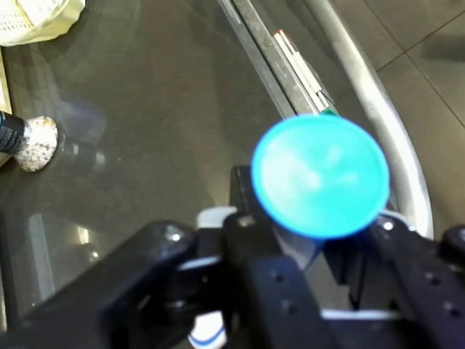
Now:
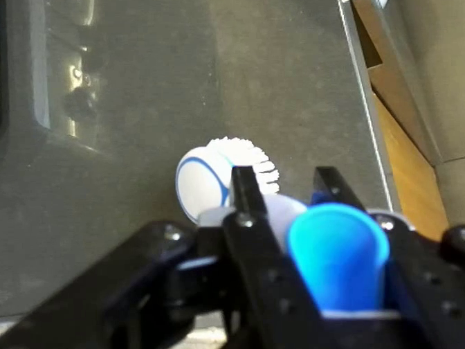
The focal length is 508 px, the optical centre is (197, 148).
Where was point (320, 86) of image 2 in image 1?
out of view
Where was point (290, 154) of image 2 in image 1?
out of view
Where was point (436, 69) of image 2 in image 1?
[464, 214]
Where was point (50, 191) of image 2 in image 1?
out of view
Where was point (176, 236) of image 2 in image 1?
on the gripper
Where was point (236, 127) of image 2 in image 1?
out of view
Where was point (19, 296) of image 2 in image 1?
out of view
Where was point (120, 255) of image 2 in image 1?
on the gripper
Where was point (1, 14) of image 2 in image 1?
hidden
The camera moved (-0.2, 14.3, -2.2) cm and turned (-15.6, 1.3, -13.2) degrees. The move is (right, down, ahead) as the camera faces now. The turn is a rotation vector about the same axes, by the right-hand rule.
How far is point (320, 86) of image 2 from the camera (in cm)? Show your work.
In image 1: out of view, so can't triangulate
Estimated depth ≈ 32.9 cm
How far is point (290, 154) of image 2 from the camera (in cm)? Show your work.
In image 1: out of view, so can't triangulate
Estimated depth ≈ 33.0 cm
